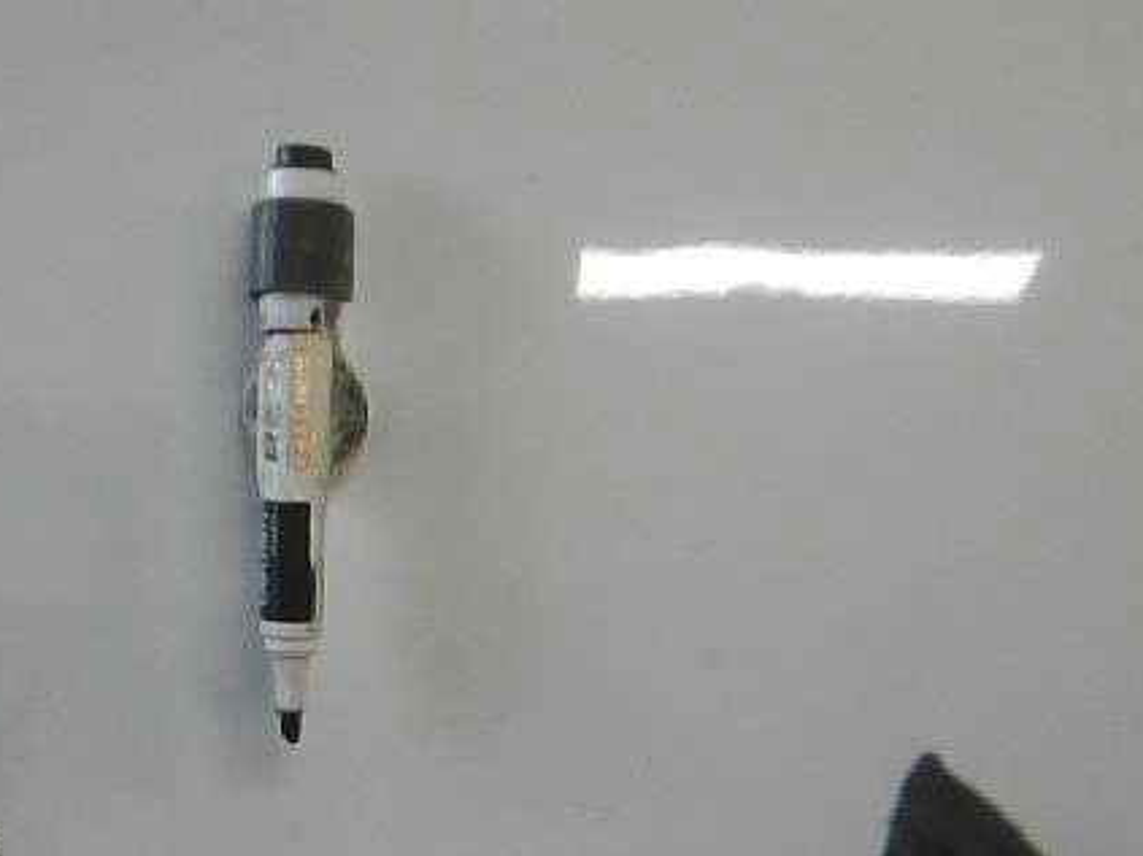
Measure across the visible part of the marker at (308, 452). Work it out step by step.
True size ≈ 12.7 cm
Opposite edges: (308, 144), (308, 692)
Size in the image = 692 − 144 = 548 px
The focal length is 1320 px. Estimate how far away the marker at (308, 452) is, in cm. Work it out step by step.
Distance = focal length × true size / size in the image = 1320 × 12.7 / 548 = 30.6 cm
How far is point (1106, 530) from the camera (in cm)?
32.3
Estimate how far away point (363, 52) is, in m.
0.315
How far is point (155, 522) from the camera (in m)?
0.334
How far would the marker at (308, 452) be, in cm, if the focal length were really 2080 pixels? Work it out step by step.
Distance = focal length × true size / size in the image = 2080 × 12.7 / 548 = 48.2 cm
